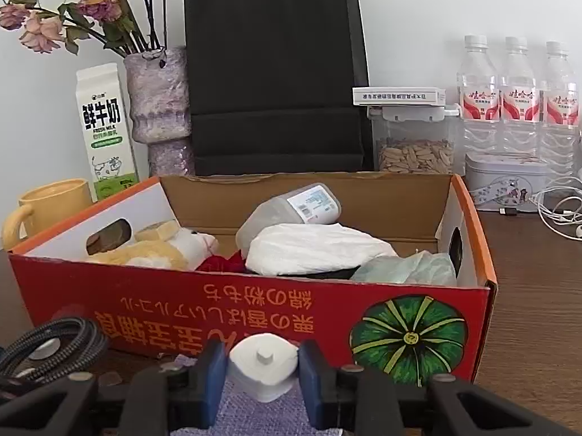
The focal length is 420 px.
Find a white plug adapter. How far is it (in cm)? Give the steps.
Position in the image: (262, 365)
Edges: (261, 403), (264, 333)
Apparent size = √((264 − 261)² + (403 − 333)²) = 70 px
True size ≈ 2.1 cm
Depth = focal length × true size / apparent size = 420 × 2.1 / 70 = 12.6 cm
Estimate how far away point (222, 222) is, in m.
0.468
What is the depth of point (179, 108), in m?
0.612
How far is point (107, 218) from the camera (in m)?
0.390
